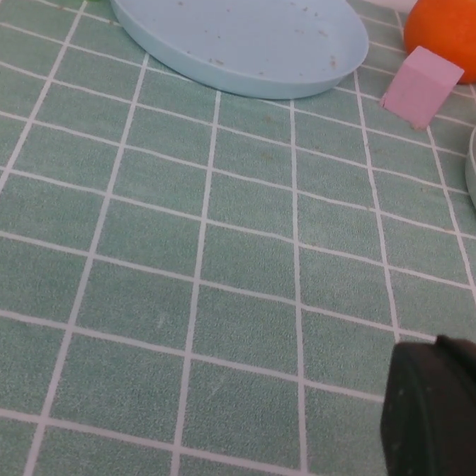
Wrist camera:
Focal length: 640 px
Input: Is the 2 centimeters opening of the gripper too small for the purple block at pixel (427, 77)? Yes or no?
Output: Yes.
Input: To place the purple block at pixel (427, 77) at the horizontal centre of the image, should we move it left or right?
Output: Left.
